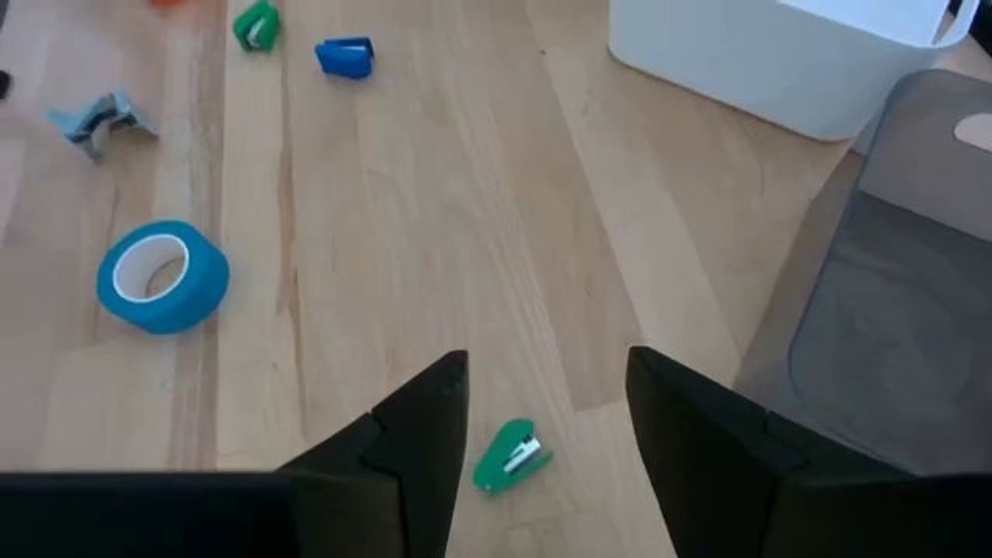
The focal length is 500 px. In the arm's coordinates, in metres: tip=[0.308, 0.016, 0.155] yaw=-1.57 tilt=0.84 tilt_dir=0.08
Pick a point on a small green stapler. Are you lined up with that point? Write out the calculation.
Small green stapler: pixel (510, 456)
Spot straight below the gripper: (546, 463)
Error right in the image ≈ -0.017 m
Error up in the image ≈ 0.002 m
Image right, in the arm's axes = (cos(yaw), sin(yaw)) = (cos(-1.57), sin(-1.57)) = (0.001, -1.000)
Image up, in the arm's axes = (-sin(yaw), cos(yaw)) = (1.000, 0.001)
Move = error right × image right + error up × image up = -0.017 × (0.001, -1.000) + 0.002 × (1.000, 0.001) = (0.002, 0.017) m
New position = tip + move = (0.308, 0.016) + (0.002, 0.017) = (0.310, 0.033) m
Distance to move = √(0.002² + 0.017²) = 0.017 m
Lined up (within 0.02 m)? 0.017 < 0.02, so yes
